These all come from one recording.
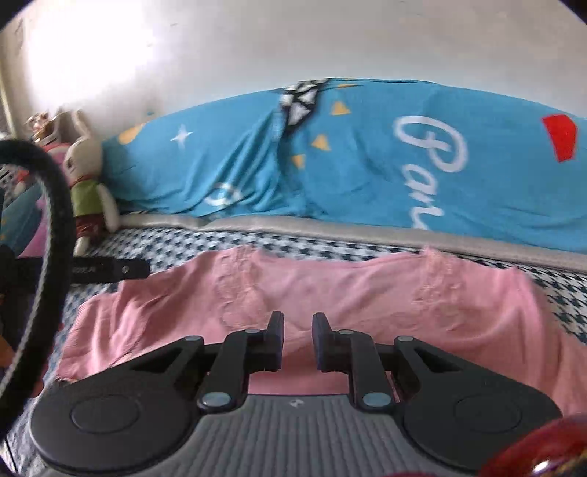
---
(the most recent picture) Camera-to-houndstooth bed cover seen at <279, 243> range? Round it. ~0.34 m
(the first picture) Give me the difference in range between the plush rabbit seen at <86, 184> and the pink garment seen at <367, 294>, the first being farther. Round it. ~0.19 m
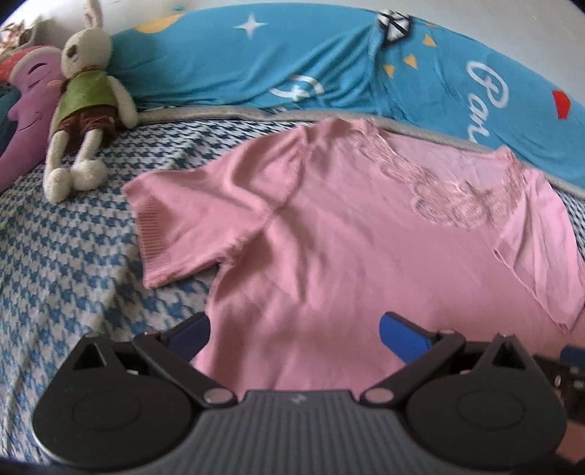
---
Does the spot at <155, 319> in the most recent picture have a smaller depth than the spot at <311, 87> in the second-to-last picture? Yes
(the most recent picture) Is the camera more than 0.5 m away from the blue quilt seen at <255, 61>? No
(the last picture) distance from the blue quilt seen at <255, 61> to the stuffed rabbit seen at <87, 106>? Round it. ~0.26 m
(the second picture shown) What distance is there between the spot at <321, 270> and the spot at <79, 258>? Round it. ~0.23 m
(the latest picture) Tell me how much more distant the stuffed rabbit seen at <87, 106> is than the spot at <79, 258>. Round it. ~0.06 m
